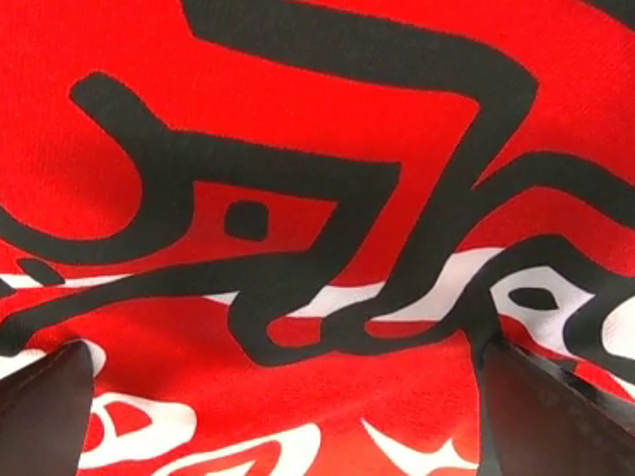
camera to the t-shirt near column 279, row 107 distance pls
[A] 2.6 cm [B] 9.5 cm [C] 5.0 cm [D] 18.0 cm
B
